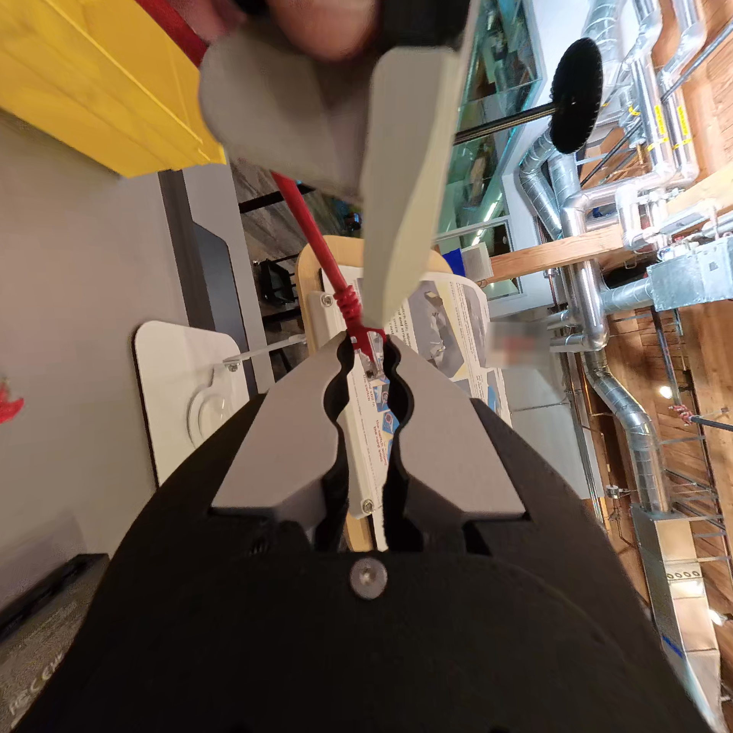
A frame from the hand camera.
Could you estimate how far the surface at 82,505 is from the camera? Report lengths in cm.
21.5
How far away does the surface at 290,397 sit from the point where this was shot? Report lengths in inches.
3.7
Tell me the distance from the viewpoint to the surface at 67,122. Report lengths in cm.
23.3
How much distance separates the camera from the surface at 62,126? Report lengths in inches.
9.3
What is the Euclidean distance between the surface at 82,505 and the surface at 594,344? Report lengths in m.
3.291
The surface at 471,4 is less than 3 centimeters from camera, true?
no
